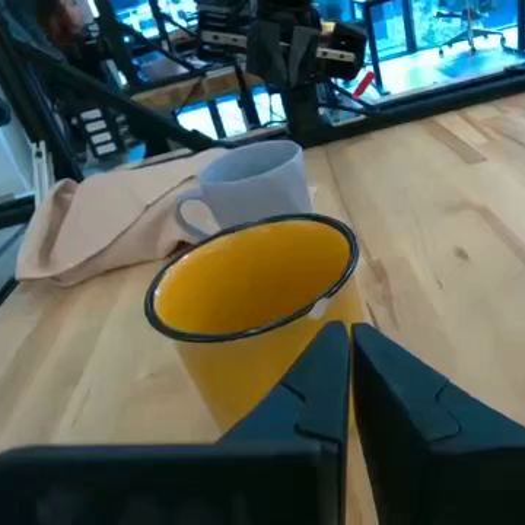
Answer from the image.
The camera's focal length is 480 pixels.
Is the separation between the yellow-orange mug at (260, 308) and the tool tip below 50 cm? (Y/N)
Y
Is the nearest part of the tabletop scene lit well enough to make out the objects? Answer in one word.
Yes
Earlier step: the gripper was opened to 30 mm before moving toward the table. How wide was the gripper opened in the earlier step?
The gripper was opened to 30 mm.
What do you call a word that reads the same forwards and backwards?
A palindrome
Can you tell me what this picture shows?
A dark gripper is close to a yellow mug with a black rim on a wooden table, with a pale mug and a light pinkish cloth behind it.
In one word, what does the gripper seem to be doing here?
Grasping
